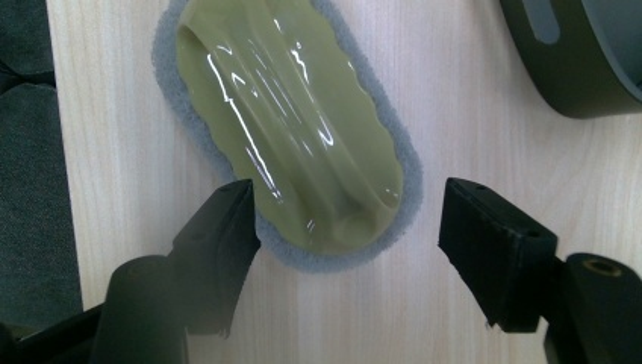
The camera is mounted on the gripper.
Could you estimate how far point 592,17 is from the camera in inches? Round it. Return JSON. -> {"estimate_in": 5}
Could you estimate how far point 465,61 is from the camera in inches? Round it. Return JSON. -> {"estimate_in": 6}
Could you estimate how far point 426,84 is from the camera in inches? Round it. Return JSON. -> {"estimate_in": 6}
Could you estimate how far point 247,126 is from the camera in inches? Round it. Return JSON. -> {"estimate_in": 5}
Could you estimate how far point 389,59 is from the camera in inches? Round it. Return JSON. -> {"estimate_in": 6}
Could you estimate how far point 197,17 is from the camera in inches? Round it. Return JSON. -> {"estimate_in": 4}
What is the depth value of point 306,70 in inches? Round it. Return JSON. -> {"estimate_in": 5}
